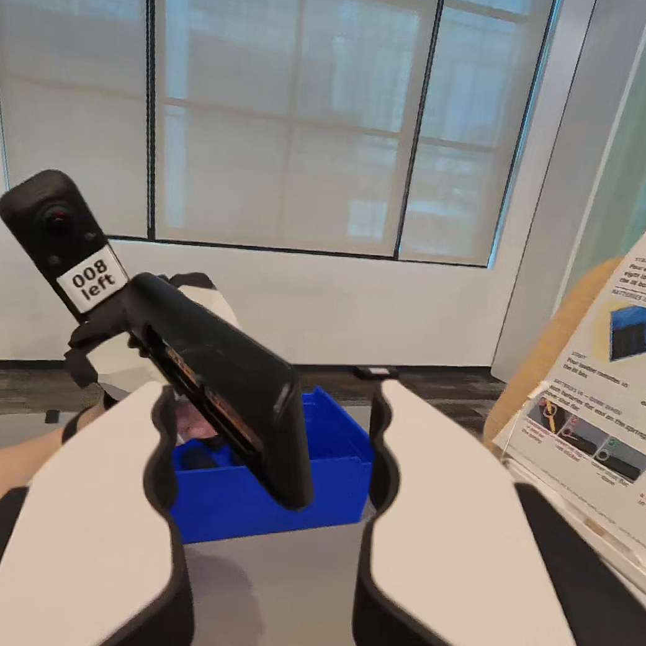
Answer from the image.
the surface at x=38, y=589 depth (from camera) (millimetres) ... 63
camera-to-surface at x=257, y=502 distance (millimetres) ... 517
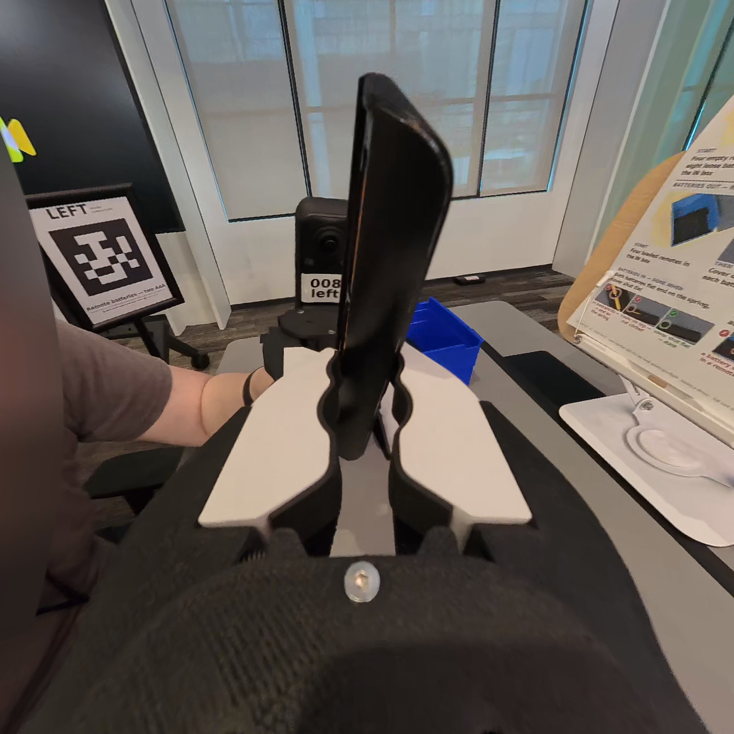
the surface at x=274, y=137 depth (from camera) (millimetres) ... 2382
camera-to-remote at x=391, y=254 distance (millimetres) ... 85
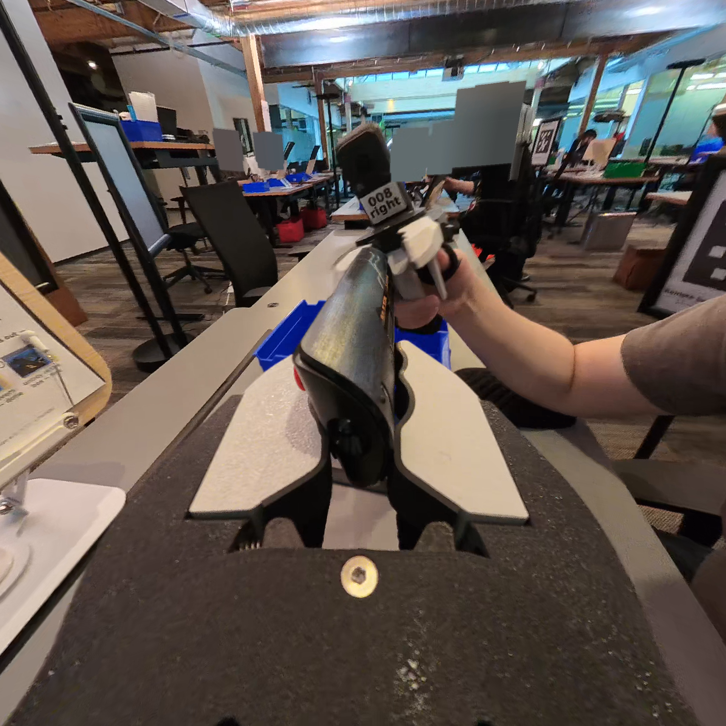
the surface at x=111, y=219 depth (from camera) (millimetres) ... 4393
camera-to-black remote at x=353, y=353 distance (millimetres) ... 77
